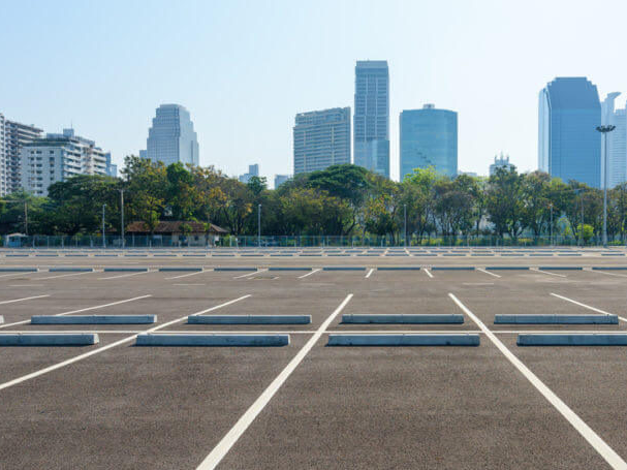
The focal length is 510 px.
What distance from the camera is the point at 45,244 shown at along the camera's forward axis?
75.1 m

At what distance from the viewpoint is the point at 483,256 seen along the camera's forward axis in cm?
3806

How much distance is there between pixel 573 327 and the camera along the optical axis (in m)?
8.67

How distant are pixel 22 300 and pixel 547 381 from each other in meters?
13.8

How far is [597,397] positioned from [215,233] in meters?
77.6

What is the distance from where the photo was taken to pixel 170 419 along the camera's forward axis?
16.8ft

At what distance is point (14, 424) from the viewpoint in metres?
5.23

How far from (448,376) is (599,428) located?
78.1 inches

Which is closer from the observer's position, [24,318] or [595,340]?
[595,340]

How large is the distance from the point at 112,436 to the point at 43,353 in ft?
12.7

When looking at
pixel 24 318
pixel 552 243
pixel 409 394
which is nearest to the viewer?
pixel 409 394

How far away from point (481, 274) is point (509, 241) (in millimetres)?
54805

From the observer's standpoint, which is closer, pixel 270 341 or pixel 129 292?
pixel 270 341

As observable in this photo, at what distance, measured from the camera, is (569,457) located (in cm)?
378

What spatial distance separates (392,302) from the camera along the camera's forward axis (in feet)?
41.3

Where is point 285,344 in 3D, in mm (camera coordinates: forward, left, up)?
(8073, 393, -1693)

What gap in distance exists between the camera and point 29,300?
48.9ft

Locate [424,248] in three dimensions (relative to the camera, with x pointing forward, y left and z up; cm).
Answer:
(6411, -1422, -174)

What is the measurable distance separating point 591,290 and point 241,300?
32.9 feet

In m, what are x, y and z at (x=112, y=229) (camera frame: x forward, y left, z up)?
(83.35, 29.77, 0.75)

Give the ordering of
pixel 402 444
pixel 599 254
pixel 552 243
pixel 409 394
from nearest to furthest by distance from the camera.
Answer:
pixel 402 444
pixel 409 394
pixel 599 254
pixel 552 243

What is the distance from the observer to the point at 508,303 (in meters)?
11.9

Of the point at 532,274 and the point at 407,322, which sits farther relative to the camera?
the point at 532,274
